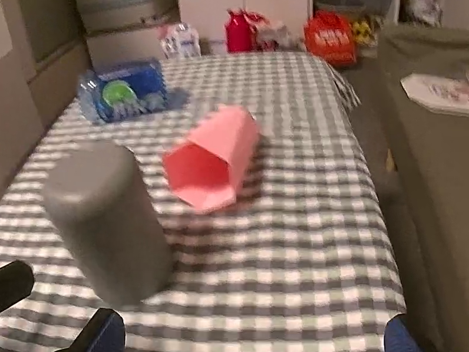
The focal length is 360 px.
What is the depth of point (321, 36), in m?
1.627
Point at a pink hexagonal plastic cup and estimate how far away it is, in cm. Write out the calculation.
Pixel: (205, 168)
Opposite edges: (191, 131), (241, 185)
Size in the image = sqrt((241 - 191)^2 + (185 - 131)^2) = 74 px
True size ≈ 6.0 cm
Distance from the camera = focal length * true size / size in the image = 360 * 6.0 / 74 = 29.2 cm
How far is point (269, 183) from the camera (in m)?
0.335
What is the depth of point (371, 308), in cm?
23.4
